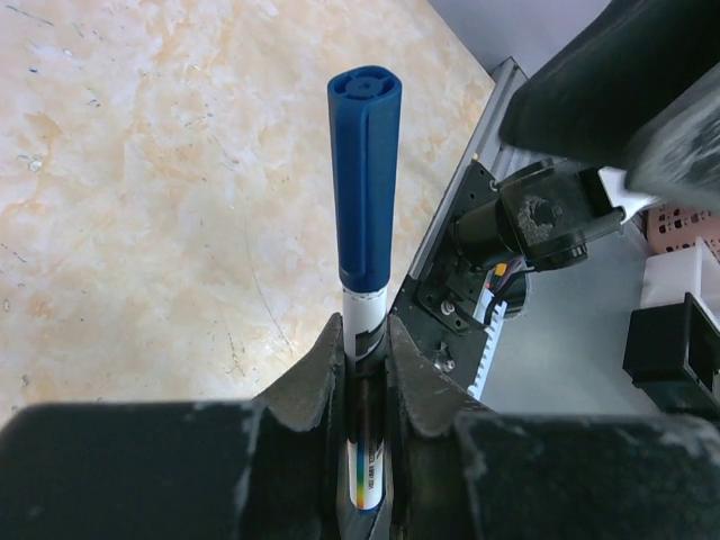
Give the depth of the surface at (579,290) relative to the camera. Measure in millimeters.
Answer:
The camera is 574 mm from the surface at (579,290).
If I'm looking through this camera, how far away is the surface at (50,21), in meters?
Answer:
Estimated at 0.285 m.
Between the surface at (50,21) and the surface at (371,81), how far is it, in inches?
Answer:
About 12.9 in.
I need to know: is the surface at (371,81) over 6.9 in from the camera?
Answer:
no
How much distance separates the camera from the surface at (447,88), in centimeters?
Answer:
51.5 cm, roughly.
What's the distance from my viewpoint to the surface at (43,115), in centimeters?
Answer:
It's 27.1 cm away.
